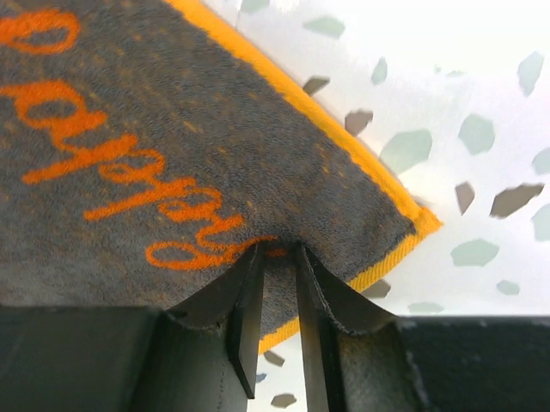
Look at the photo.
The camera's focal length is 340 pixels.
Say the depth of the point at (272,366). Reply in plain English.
The depth of the point at (272,366) is 18.5 centimetres.

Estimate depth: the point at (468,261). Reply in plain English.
The point at (468,261) has a depth from the camera of 14.7 centimetres.

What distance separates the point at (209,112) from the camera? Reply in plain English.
The depth of the point at (209,112) is 12.3 centimetres.

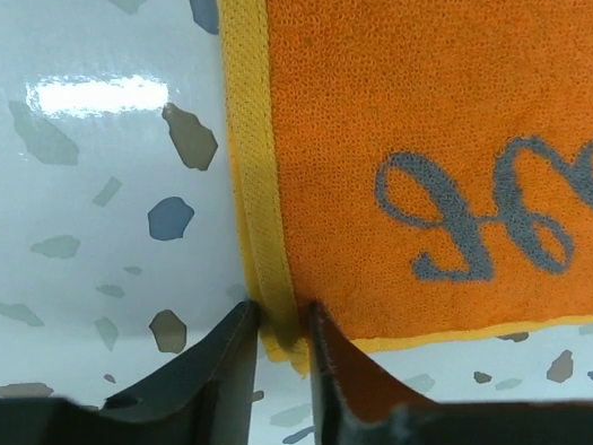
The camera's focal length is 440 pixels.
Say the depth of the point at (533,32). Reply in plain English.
The depth of the point at (533,32) is 10.6 centimetres.

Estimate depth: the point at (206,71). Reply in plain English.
The point at (206,71) has a depth from the camera of 11.0 centimetres.

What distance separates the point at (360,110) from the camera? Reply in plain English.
The depth of the point at (360,110) is 11.2 centimetres.

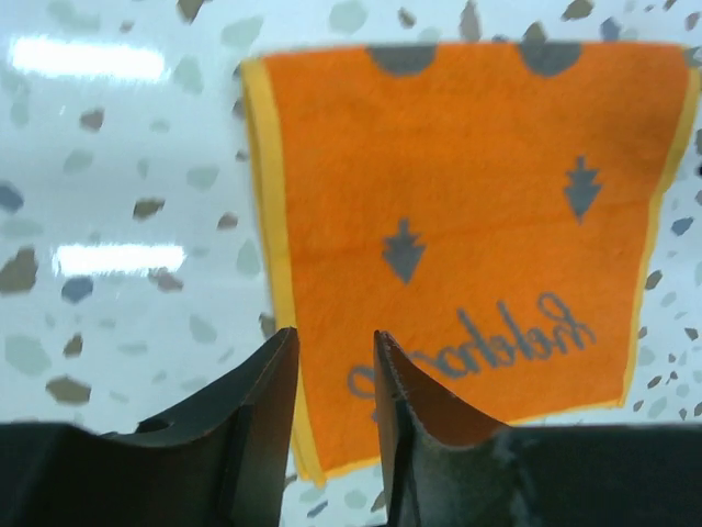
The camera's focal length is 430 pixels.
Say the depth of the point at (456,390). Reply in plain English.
The depth of the point at (456,390) is 27.9 centimetres.

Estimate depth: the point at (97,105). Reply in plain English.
The point at (97,105) has a depth from the camera of 19.0 centimetres.

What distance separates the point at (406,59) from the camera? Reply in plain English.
The depth of the point at (406,59) is 21.2 centimetres.

